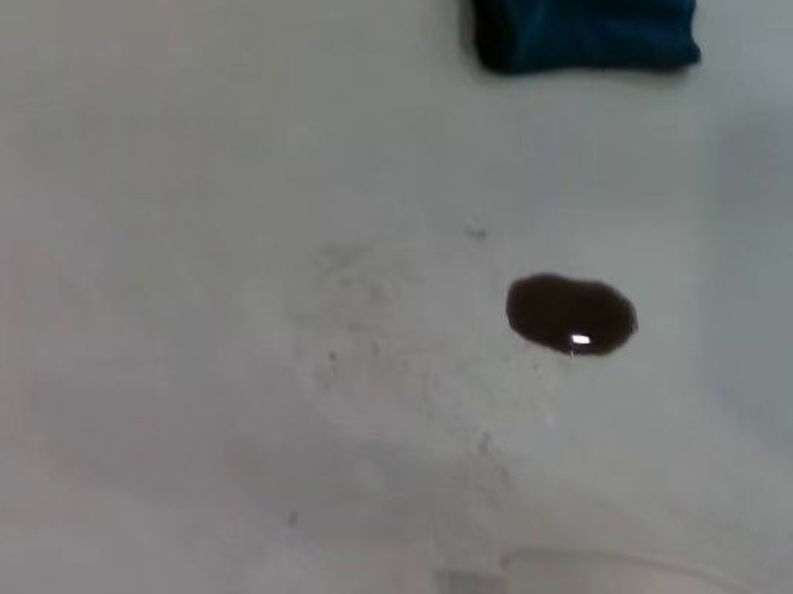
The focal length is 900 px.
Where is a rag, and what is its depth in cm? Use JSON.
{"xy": [582, 14], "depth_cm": 43.6}
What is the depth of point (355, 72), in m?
0.43
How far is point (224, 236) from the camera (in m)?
0.38
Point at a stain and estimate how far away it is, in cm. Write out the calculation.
Location: (571, 316)
Opposite edges: (505, 304), (637, 327)
Size in the image = √((637 − 505)² + (327 − 304)²) = 134 px
True size ≈ 5.4 cm
Distance = focal length × true size ÷ size in the image = 900 × 5.4 ÷ 134 = 36.3 cm
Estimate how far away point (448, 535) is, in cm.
31.8
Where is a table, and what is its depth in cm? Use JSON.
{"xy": [146, 252], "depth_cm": 37.1}
